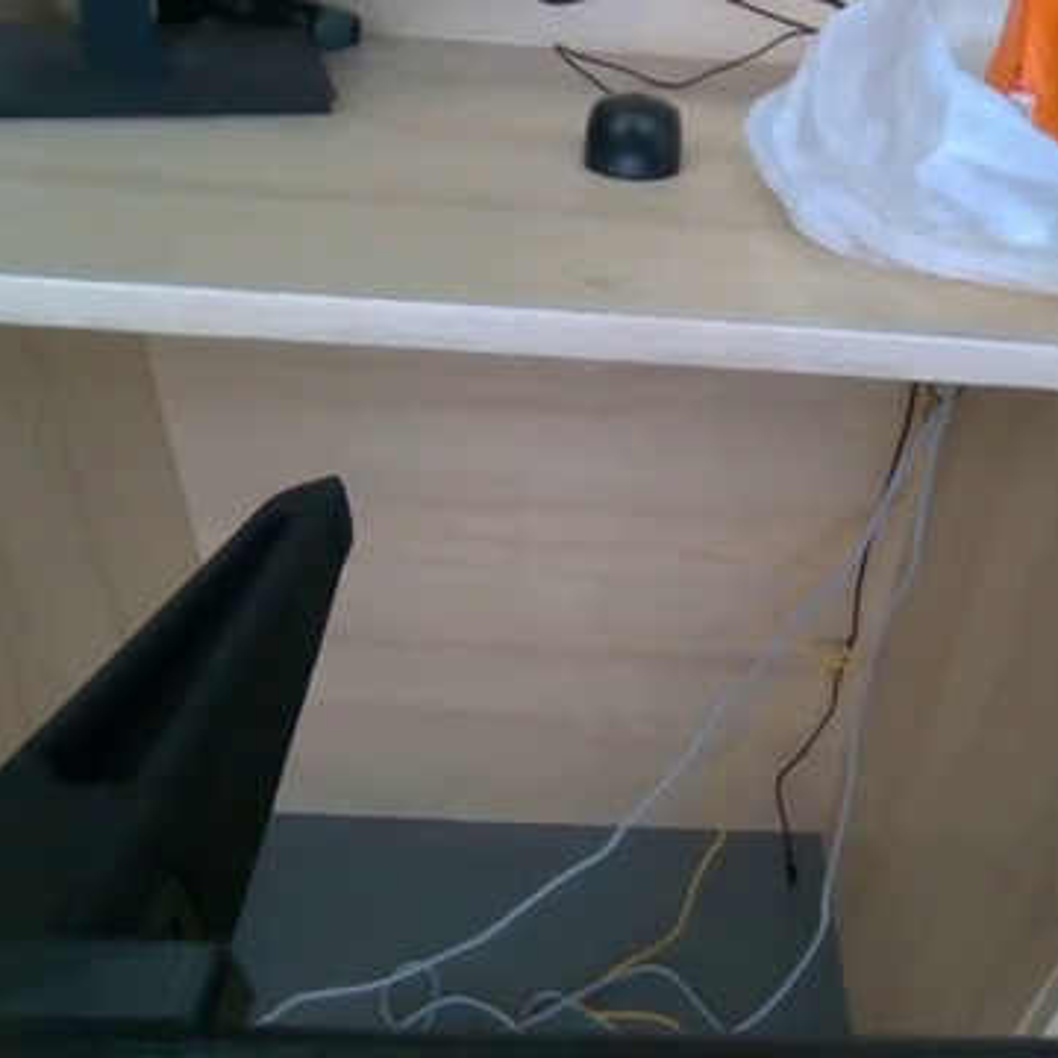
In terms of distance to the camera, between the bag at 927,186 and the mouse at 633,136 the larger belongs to the mouse.
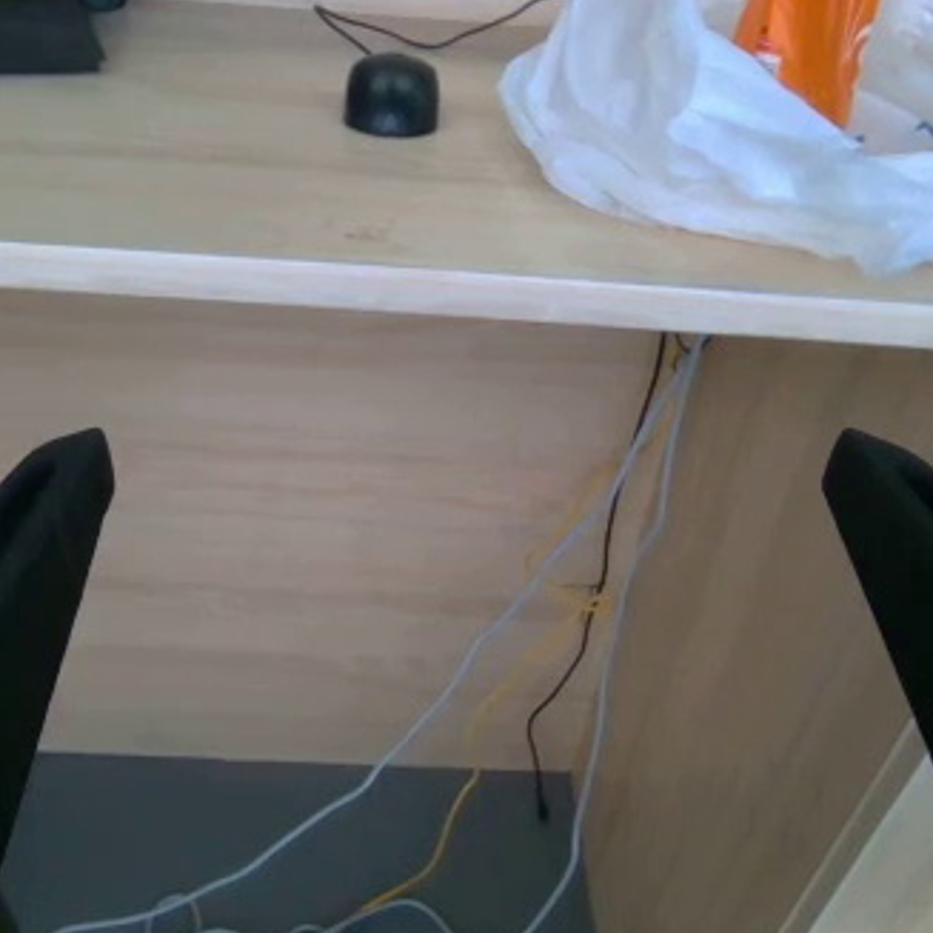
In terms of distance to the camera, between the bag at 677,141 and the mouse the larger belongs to the mouse.
